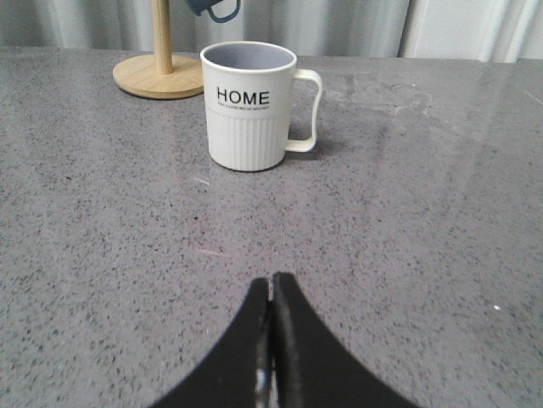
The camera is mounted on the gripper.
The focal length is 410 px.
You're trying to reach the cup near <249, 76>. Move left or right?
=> Left.
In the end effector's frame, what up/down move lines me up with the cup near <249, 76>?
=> Up 4.5 centimetres.
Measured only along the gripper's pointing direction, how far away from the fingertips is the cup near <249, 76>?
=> 22.6 centimetres.
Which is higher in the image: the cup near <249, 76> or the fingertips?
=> The cup near <249, 76>.
